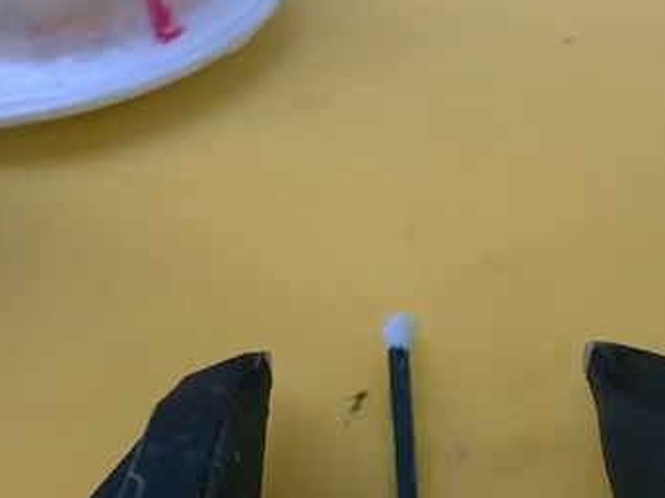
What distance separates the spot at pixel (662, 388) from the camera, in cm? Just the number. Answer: 7.8
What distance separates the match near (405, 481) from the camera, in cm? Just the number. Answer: 10.1
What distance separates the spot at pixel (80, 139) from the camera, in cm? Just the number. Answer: 17.6
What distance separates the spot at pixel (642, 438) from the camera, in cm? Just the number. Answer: 8.0
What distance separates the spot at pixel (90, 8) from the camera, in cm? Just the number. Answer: 17.2
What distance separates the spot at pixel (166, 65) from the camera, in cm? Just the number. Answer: 17.5
